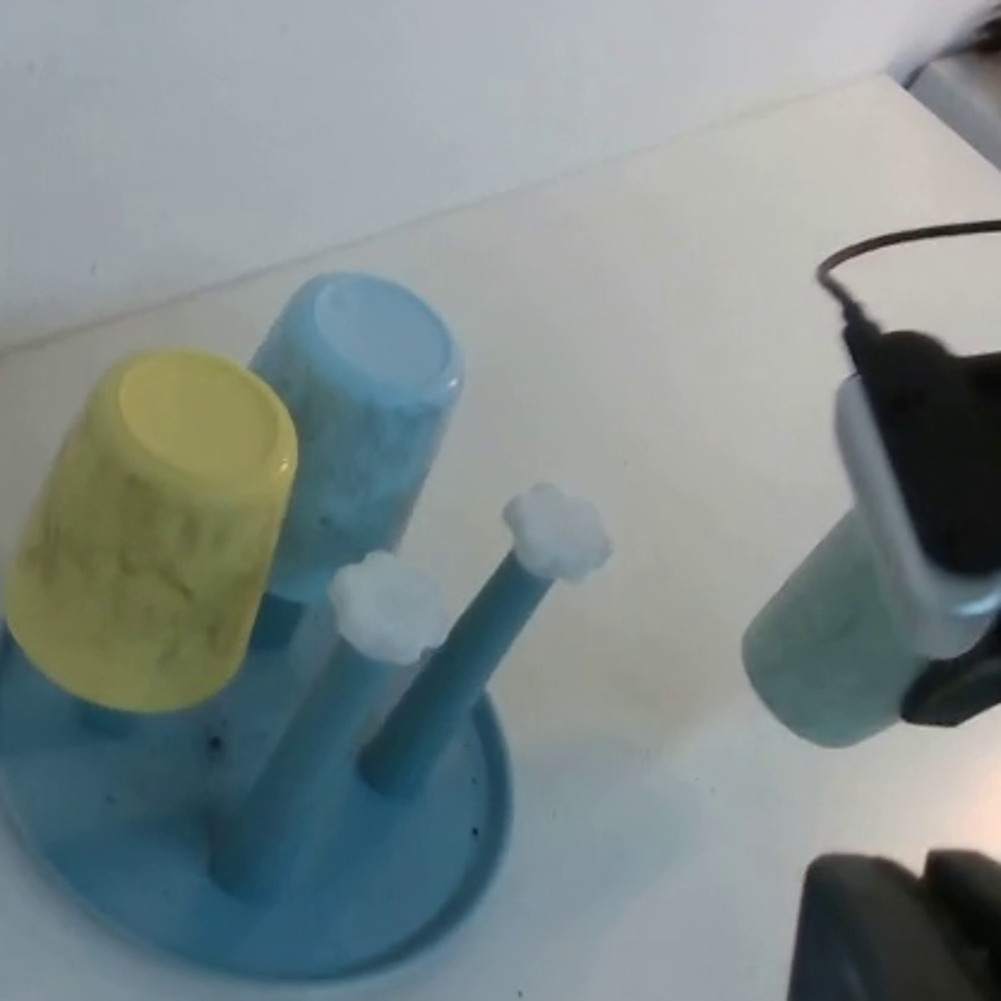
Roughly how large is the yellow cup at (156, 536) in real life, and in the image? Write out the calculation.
True size ~ 10.3 cm
Edge pixels: (93, 699), (224, 361)
Size in the image = sqrt((224 - 93)**2 + (699 - 361)**2) = 362 px
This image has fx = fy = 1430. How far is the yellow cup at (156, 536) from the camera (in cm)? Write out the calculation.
Distance from the camera = focal length * true size / size in the image = 1430 * 10.3 / 362 = 40.7 cm
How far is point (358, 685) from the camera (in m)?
0.39
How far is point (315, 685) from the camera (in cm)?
40.6
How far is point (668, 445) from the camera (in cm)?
69.1
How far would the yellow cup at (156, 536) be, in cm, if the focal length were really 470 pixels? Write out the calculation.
Distance from the camera = focal length * true size / size in the image = 470 * 10.3 / 362 = 13.4 cm
